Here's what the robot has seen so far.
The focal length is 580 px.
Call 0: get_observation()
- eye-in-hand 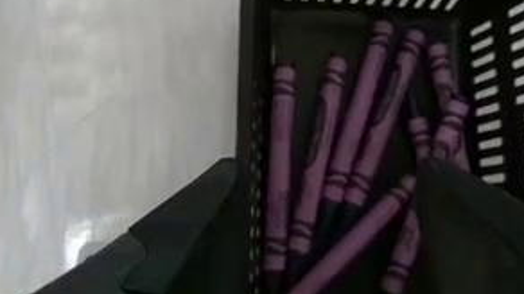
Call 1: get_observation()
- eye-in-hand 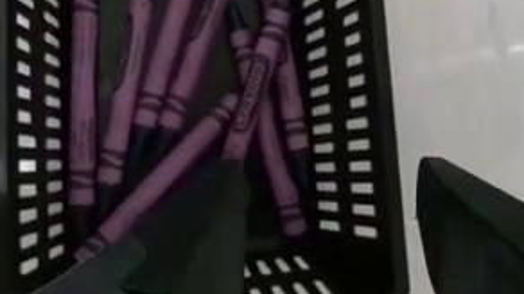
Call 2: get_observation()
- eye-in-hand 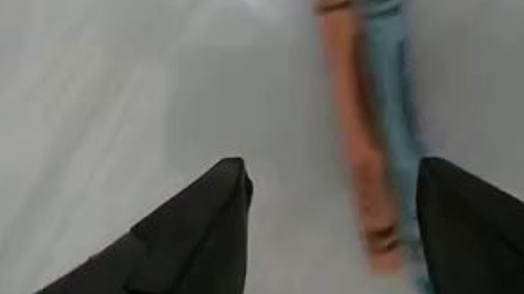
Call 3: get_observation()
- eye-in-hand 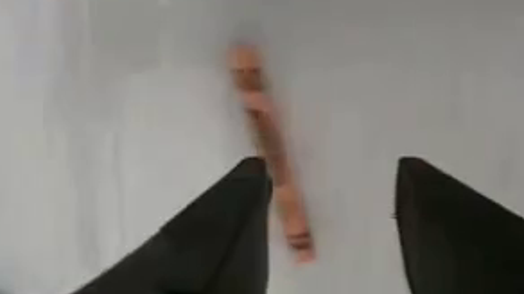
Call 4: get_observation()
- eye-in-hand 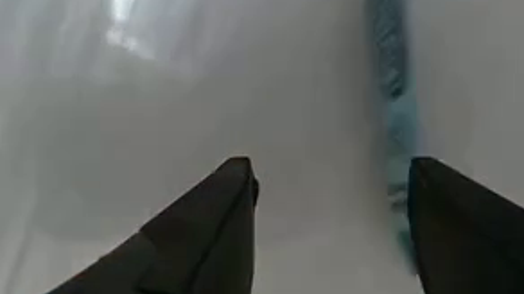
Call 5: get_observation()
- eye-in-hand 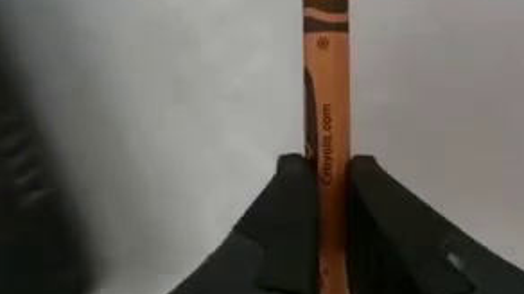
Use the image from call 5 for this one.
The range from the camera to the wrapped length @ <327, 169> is 0.097 m.
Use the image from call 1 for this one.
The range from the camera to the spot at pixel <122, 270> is 0.068 m.
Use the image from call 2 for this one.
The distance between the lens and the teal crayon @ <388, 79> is 0.129 m.
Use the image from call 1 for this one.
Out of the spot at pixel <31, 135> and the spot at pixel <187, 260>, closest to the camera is the spot at pixel <187, 260>.
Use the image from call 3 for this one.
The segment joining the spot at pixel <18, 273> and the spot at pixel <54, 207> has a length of 0.028 m.
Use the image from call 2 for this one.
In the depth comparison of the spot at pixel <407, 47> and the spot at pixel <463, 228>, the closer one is the spot at pixel <463, 228>.
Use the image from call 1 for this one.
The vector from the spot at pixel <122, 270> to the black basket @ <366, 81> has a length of 0.128 m.
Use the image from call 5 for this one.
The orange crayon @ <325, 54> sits 0.096 m from the camera.
